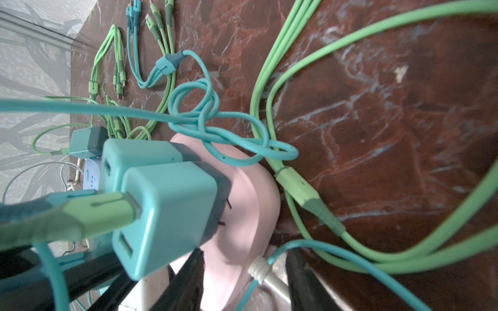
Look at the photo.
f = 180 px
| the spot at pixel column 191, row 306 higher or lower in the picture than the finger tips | lower |
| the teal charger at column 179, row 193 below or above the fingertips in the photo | above |
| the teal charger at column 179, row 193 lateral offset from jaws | left by 25 mm |
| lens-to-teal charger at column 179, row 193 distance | 71 mm |
